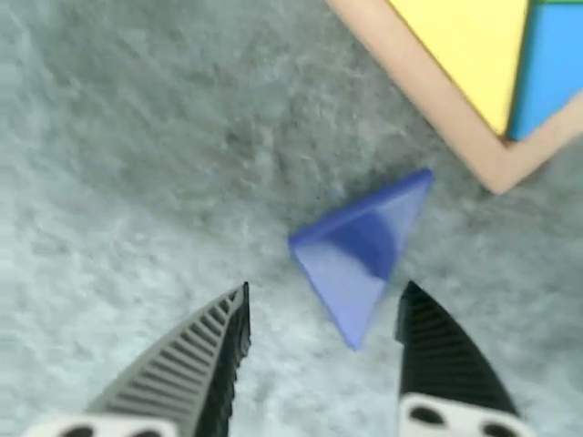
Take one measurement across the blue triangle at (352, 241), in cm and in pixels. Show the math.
True span ≈ 3.0 cm
Opposite edges: (313, 224), (396, 261)
Span in the image = sqrt((396 - 313)^2 + (261 - 224)^2) = 91 px
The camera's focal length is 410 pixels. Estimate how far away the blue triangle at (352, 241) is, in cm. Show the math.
Depth = focal length * true span / span in the image = 410 * 3.0 / 91 = 13.5 cm
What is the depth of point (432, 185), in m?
0.13
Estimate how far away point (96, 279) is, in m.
0.15
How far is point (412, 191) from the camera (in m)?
0.12
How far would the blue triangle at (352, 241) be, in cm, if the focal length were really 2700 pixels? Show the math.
Depth = focal length * true span / span in the image = 2700 * 3.0 / 91 = 89.0 cm
